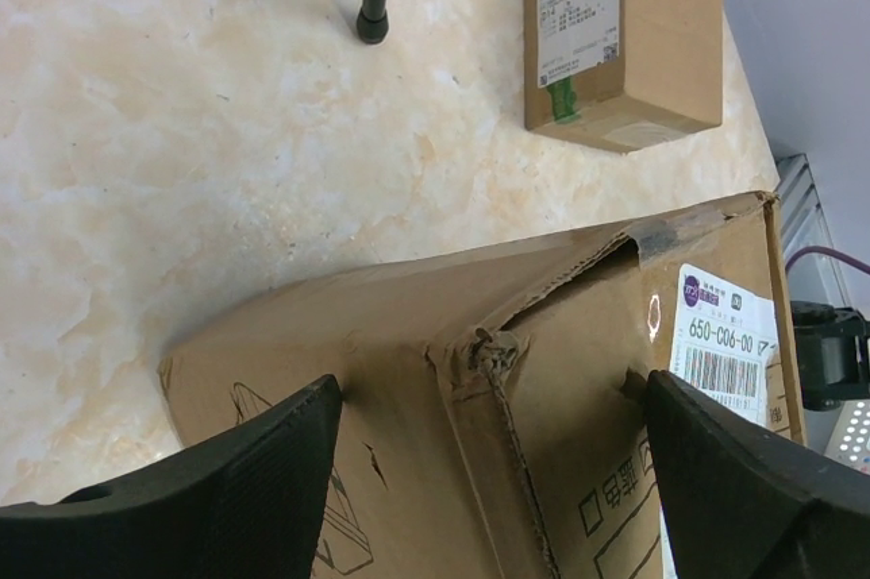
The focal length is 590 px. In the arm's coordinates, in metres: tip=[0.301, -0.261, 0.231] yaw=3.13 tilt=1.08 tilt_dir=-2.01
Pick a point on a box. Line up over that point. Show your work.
Box: pixel (623, 41)
Spot straight below the gripper: (495, 386)
Gap right in the picture ≈ 0.191 m
Gap up in the picture ≈ 0.204 m
Picture right, in the arm's axes = (cos(yaw), sin(yaw)) = (cos(3.13), sin(3.13)) = (-1.000, 0.012)
Picture up, in the arm's axes = (-sin(yaw), cos(yaw)) = (-0.012, -1.000)
Move = gap right · picture right + gap up · picture up = 0.191 · (-1.000, 0.012) + 0.204 · (-0.012, -1.000) = (-0.193, -0.202) m
Target = tip + move = (0.301, -0.261) + (-0.193, -0.202) = (0.108, -0.463) m
Length of the move = √((-0.193)² + (-0.202)²) = 0.279 m
Lined up before moving (within 0.02 m)? 0.279 ≥ 0.02, so no
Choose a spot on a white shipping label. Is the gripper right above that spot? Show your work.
White shipping label: pixel (580, 16)
Spot straight below the gripper: (495, 386)
Gap right in the picture ≈ 0.186 m
Gap up in the picture ≈ 0.234 m
Picture right, in the arm's axes = (cos(yaw), sin(yaw)) = (cos(3.13), sin(3.13)) = (-1.000, 0.012)
Picture up, in the arm's axes = (-sin(yaw), cos(yaw)) = (-0.012, -1.000)
Move = gap right · picture right + gap up · picture up = 0.186 · (-1.000, 0.012) + 0.234 · (-0.012, -1.000) = (-0.189, -0.232) m
Target = tip + move = (0.301, -0.261) + (-0.189, -0.232) = (0.112, -0.493) m
Length of the move = √((-0.189)² + (-0.232)²) = 0.299 m
Lined up (within 0.02 m)? 0.299 ≥ 0.02, so no
